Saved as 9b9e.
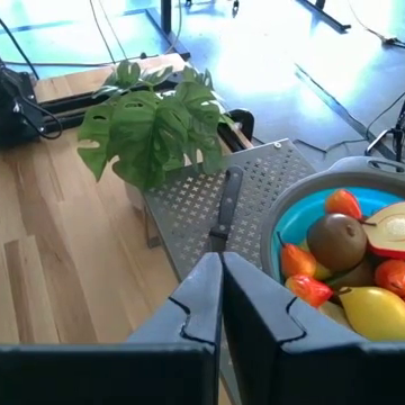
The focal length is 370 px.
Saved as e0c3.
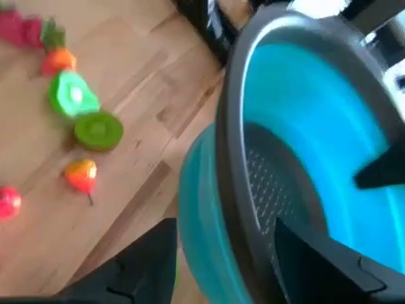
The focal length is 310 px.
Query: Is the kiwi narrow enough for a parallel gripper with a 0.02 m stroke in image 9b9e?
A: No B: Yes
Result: A
